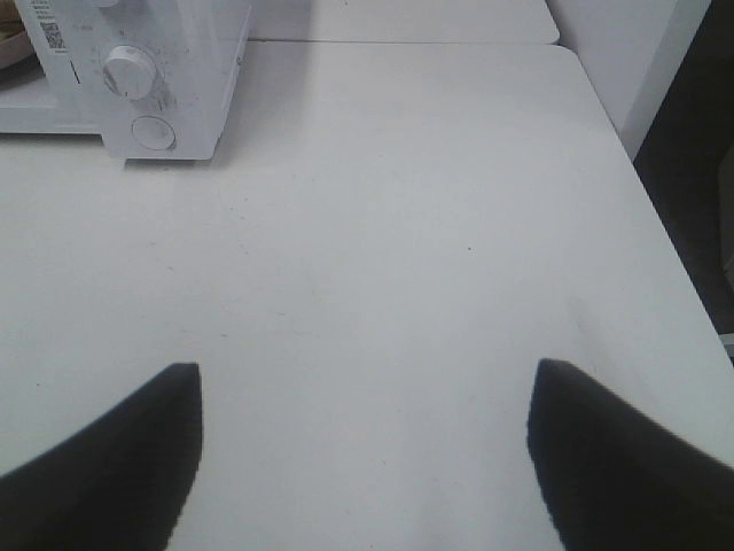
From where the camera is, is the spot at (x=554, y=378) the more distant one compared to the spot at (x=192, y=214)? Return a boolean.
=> false
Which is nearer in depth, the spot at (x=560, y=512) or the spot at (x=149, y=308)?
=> Looking at the spot at (x=560, y=512) and the spot at (x=149, y=308), what sits nearer the lens is the spot at (x=560, y=512).
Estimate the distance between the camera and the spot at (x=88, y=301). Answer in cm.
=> The spot at (x=88, y=301) has a depth from the camera of 43.8 centimeters.
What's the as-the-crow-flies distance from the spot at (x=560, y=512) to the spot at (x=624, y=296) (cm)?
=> The 3D distance between the spot at (x=560, y=512) and the spot at (x=624, y=296) comes to 38.0 centimeters.
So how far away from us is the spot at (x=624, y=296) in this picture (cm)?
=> The distance between the lens and the spot at (x=624, y=296) is 45.0 centimeters.
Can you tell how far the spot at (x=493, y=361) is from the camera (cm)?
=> The depth at the spot at (x=493, y=361) is 40.8 centimeters.
